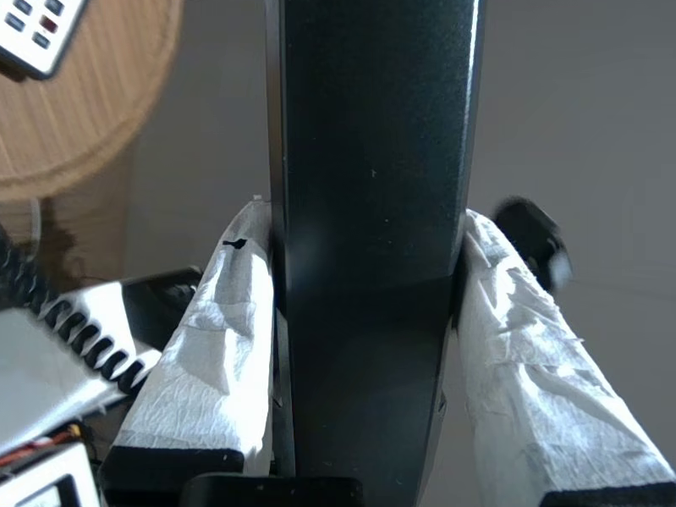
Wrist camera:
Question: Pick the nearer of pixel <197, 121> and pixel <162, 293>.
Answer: pixel <162, 293>

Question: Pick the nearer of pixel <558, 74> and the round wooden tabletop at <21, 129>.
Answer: the round wooden tabletop at <21, 129>

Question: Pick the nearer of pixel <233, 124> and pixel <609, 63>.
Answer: pixel <609, 63>

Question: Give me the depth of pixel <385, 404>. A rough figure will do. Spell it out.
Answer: one hundred forty-six millimetres

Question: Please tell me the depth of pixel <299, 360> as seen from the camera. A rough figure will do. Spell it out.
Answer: one hundred thirty-four millimetres

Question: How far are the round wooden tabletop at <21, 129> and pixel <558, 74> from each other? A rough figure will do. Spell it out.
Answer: eight hundred sixty-seven millimetres

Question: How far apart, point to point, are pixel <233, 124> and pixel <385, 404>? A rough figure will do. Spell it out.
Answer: one thousand one hundred eighty-two millimetres

